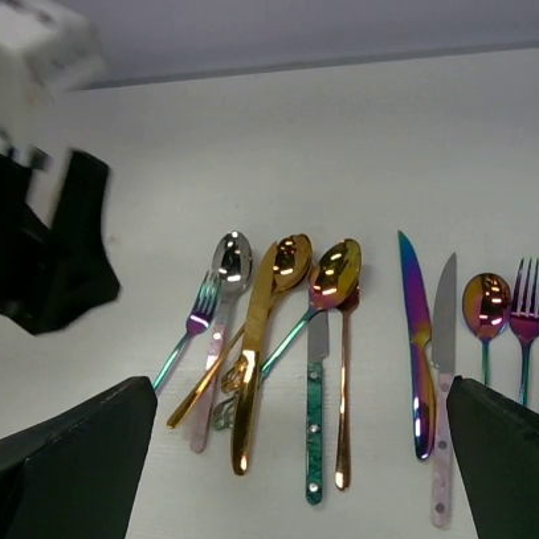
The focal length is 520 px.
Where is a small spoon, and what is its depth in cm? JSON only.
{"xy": [485, 305], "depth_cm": 42.2}
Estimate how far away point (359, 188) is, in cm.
53.2
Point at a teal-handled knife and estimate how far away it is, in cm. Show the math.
Location: (318, 330)
Opposite edges: (315, 503), (319, 314)
Span in pixels = sqrt((319 - 315)**2 + (503 - 314)**2) = 189 px
Physical span ~ 16.2 cm
Distance = focal length * physical span / span in pixels = 520 * 16.2 / 189 = 44.6 cm
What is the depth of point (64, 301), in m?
0.279
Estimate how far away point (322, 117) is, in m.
0.593
